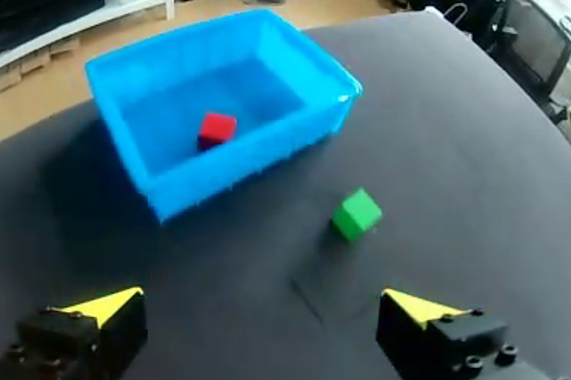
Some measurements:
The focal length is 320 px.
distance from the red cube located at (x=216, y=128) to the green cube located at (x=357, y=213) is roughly 14.8 centimetres
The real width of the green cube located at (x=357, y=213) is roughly 4.7 centimetres.
